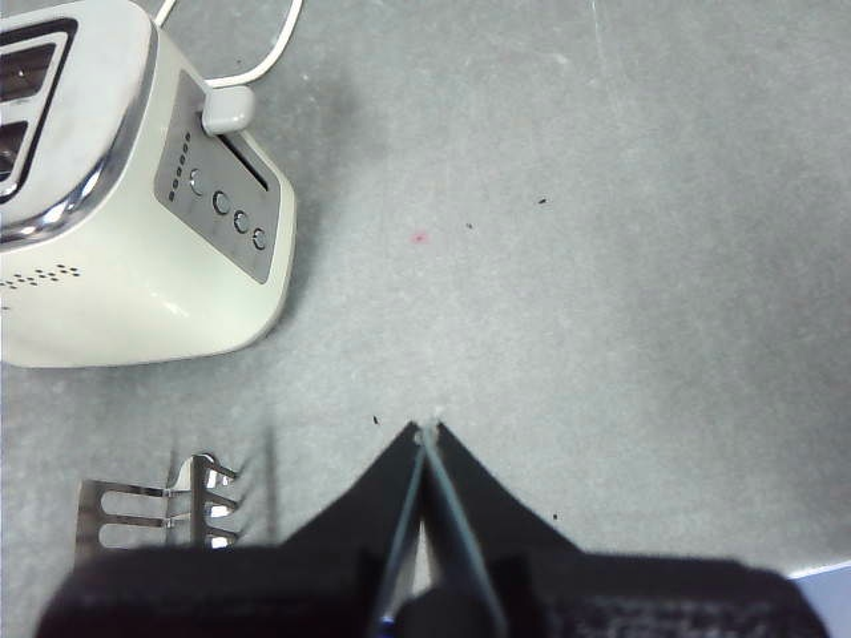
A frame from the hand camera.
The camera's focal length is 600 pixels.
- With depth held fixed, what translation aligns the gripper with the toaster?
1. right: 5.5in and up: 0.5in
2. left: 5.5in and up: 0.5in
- 2
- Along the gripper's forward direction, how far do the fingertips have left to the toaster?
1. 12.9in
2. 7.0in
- 2
